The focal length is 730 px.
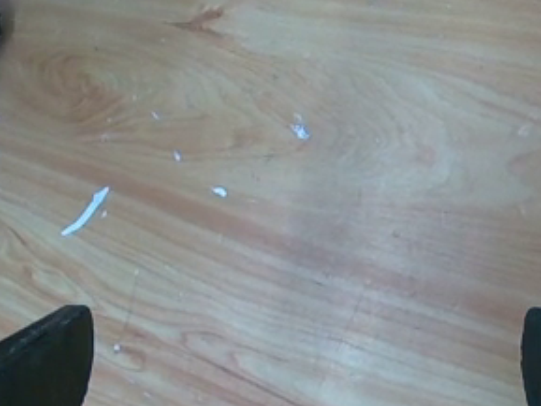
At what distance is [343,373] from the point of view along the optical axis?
0.888 feet

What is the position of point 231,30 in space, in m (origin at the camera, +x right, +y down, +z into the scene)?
(-0.016, -0.070, 0.299)

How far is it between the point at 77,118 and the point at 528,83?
7.81 inches

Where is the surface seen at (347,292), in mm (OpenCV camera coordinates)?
(29, 34, 271)

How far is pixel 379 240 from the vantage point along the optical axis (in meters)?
0.265

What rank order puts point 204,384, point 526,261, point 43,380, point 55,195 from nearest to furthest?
point 43,380
point 526,261
point 204,384
point 55,195

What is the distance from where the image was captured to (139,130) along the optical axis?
0.320m

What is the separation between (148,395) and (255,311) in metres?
0.065

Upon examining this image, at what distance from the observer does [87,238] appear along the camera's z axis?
33.2 cm

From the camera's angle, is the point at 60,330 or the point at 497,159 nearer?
the point at 60,330

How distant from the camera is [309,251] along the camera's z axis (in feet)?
0.914

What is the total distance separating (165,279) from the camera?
31.1 cm

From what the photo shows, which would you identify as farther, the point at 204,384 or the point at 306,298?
the point at 204,384

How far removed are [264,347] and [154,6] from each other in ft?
0.498

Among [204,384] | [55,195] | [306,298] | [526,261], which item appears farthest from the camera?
[55,195]

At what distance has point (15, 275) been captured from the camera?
0.353 m

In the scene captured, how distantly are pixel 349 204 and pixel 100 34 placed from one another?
0.143m

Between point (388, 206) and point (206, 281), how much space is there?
8.4 centimetres

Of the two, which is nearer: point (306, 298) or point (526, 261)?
point (526, 261)

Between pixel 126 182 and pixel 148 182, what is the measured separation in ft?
0.040

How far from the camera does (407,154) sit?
0.261 metres

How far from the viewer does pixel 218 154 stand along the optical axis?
0.984 ft

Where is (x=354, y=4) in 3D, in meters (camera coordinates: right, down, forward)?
(0.032, -0.074, 0.273)
